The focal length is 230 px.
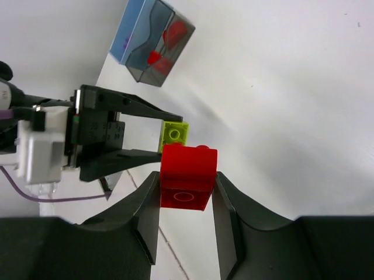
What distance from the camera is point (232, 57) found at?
0.41 metres

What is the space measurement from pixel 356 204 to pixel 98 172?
30.1 cm

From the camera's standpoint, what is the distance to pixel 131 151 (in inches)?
11.89

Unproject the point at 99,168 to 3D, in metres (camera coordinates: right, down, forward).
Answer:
(-0.096, 0.027, 0.239)

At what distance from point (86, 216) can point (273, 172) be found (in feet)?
2.12

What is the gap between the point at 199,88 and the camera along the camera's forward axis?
1.494 ft

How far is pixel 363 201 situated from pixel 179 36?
0.42 m

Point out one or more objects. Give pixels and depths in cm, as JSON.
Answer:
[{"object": "red lego", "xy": [187, 172], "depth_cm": 12.8}]

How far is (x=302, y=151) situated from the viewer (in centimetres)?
31.9

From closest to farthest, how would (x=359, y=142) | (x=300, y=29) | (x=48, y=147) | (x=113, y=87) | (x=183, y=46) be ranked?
(x=48, y=147), (x=359, y=142), (x=300, y=29), (x=183, y=46), (x=113, y=87)

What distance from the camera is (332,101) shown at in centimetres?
29.8

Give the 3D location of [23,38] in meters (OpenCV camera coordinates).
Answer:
(-0.500, -0.312, 0.676)

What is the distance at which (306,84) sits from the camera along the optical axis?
0.32 metres

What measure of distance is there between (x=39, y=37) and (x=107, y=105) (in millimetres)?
663

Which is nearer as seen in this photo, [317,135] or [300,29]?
[317,135]

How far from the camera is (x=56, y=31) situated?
708 millimetres

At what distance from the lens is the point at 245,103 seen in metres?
0.39

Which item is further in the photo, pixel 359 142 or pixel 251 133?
pixel 251 133
